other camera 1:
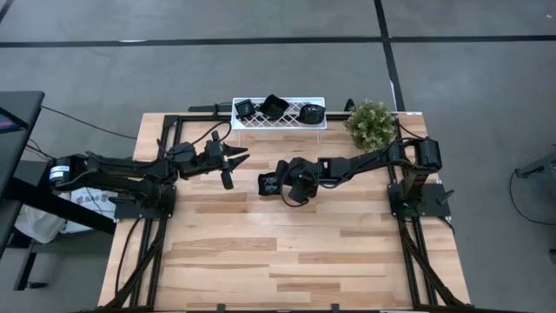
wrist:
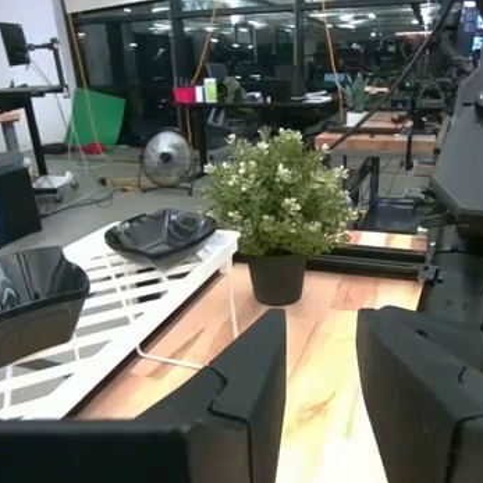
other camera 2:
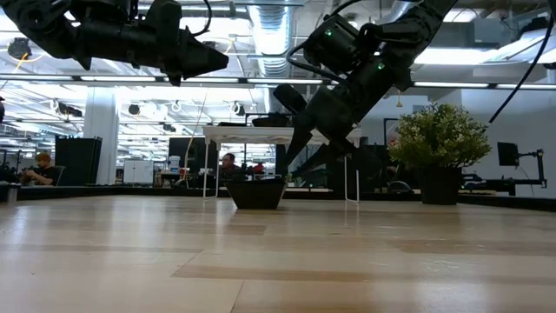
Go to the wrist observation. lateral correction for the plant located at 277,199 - left by 0.017m
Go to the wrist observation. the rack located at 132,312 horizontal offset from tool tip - left by 0.108m
